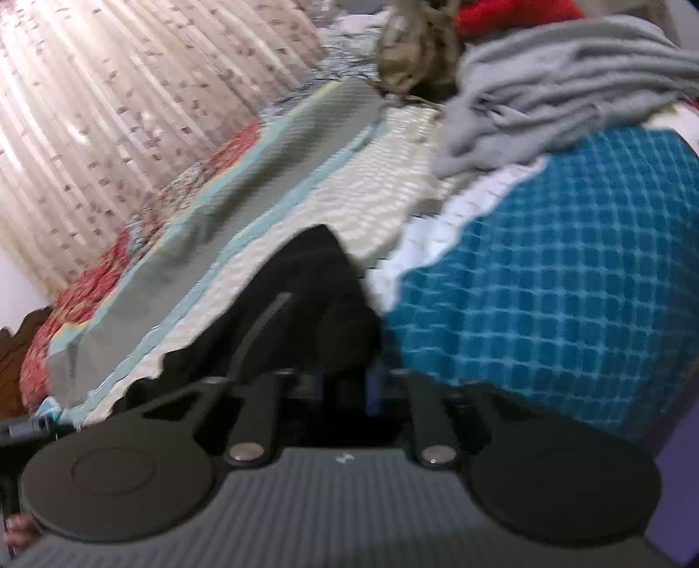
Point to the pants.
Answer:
(262,332)

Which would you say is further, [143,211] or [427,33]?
[143,211]

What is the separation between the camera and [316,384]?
98 millimetres

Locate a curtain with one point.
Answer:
(109, 88)

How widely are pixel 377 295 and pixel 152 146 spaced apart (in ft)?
5.059

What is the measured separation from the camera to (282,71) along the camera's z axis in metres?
1.268

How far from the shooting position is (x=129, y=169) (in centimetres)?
129.8

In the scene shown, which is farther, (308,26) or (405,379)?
(308,26)

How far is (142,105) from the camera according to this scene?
116.5cm

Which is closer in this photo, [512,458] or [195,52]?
[512,458]

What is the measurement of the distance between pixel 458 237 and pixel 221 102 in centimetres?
146.3

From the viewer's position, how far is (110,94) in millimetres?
1078

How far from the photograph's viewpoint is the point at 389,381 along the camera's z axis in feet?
0.309

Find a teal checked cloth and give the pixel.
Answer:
(546, 271)

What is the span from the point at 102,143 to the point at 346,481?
179.5 centimetres

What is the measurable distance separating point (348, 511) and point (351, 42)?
1326mm

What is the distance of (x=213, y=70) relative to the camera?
1179 millimetres

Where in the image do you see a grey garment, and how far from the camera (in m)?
[568, 79], 0.178 m

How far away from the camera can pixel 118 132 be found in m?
1.188

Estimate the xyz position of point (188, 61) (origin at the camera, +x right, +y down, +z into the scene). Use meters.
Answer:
(-0.703, -0.999, 1.122)

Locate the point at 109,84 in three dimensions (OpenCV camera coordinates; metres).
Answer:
(-1.122, -0.943, 1.052)
